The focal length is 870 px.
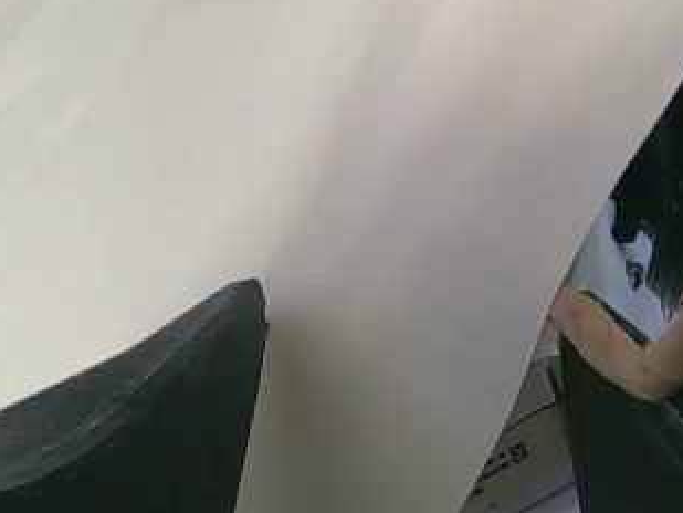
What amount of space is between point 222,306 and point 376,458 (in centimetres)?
4.1

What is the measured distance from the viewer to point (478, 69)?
0.149 metres

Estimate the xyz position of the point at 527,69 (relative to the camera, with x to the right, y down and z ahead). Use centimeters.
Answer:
(3.2, -3.2, 14.4)

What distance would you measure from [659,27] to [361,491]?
0.092 m

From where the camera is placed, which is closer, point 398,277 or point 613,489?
point 613,489

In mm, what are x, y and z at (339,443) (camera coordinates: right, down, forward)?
(0, 33, 155)

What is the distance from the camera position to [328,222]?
16.2 centimetres

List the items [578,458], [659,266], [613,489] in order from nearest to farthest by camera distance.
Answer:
[613,489] → [578,458] → [659,266]

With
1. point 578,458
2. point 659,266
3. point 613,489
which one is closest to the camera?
point 613,489

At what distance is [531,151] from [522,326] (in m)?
0.029

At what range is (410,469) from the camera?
14.8cm

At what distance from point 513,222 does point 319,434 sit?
2.05 inches

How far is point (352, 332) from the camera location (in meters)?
0.156

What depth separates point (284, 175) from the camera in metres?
0.171

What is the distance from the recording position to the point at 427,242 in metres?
0.149

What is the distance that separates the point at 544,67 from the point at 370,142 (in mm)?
36

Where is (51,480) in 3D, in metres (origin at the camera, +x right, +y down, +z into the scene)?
(-0.024, 0.018, 0.076)

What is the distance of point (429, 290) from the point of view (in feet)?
0.485

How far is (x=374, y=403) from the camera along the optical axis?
152mm

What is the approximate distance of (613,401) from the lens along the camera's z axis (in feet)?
0.346

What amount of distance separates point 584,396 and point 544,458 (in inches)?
1.14

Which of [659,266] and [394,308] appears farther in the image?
[659,266]
